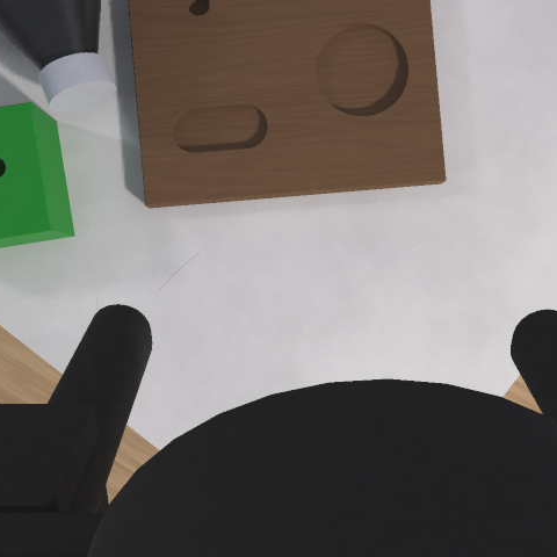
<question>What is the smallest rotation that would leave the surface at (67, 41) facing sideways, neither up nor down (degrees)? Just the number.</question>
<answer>60</answer>
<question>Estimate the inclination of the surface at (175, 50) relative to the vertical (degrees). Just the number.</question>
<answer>90</answer>
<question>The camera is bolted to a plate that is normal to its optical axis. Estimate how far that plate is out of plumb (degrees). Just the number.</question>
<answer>89</answer>
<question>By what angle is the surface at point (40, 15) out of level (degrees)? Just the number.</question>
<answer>24</answer>
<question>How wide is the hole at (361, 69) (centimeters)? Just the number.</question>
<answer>4</answer>
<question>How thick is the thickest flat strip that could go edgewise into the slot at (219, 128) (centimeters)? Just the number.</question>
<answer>2</answer>
